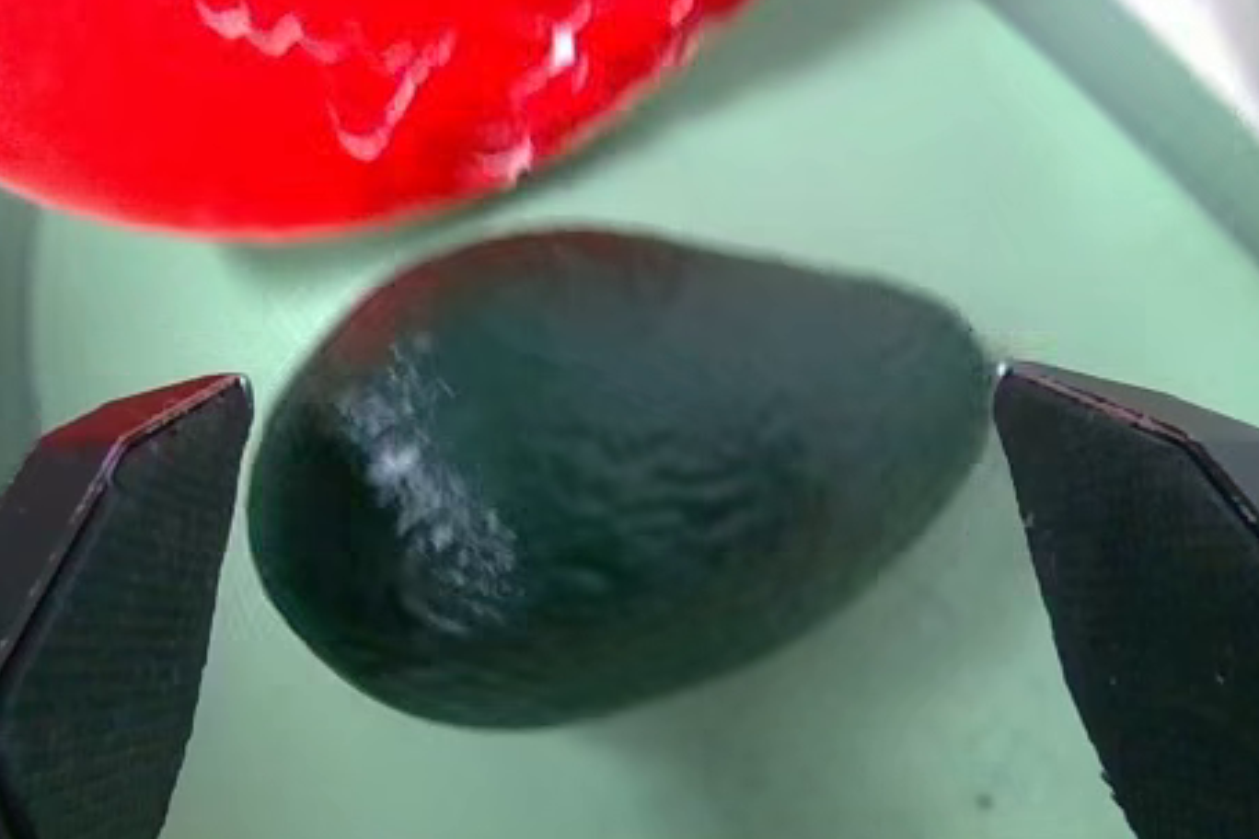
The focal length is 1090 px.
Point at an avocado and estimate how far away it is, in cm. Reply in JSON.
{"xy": [586, 467], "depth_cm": 9.6}
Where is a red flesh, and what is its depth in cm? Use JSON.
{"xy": [241, 40], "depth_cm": 14.0}
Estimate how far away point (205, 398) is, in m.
0.089
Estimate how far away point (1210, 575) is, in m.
0.072
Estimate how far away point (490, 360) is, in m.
0.099
